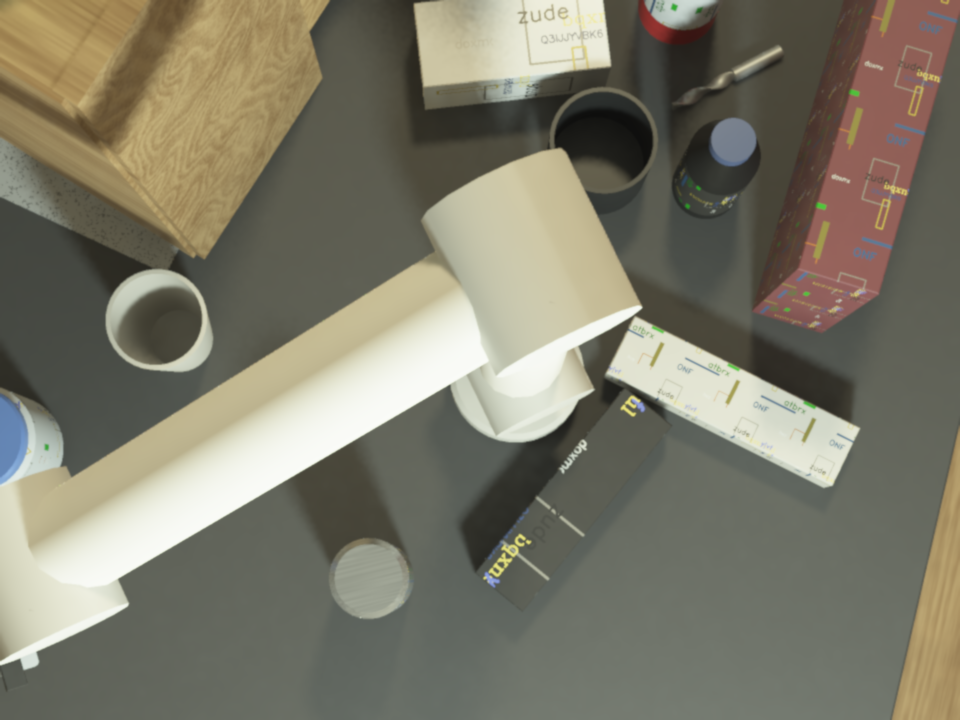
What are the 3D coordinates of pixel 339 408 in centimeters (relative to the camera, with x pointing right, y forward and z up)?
(-6.6, 90.3, -2.3)

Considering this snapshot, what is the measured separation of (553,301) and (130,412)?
0.641 m

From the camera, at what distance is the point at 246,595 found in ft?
4.584

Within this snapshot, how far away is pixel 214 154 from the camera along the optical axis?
1269 mm

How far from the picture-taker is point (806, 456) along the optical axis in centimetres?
137.8

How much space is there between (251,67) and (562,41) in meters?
0.258

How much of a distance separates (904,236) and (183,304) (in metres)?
0.537

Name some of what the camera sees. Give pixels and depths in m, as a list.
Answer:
- box [731,402]: 1.381 m

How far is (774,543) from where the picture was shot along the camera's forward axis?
140.4 cm

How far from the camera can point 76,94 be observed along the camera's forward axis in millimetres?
957

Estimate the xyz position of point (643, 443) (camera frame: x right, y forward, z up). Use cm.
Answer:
(11.7, 137.2, -6.0)

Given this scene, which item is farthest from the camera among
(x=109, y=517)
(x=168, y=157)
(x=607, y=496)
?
(x=607, y=496)

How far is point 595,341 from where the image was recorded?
1.420 metres

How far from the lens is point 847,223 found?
4.033 feet

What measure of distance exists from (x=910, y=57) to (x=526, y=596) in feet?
1.492

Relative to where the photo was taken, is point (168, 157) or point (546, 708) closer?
point (168, 157)

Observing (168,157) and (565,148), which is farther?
(565,148)

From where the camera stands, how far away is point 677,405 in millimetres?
1381
